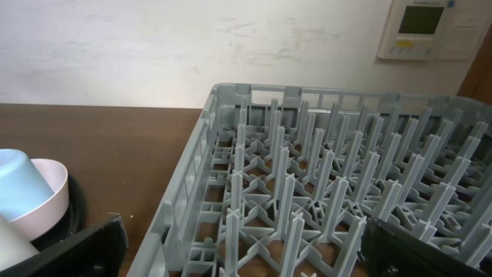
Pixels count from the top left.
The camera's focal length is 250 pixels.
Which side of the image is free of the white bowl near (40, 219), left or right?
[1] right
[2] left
1
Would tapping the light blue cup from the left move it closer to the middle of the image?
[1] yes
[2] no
1
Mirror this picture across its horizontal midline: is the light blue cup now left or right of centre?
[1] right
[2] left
2
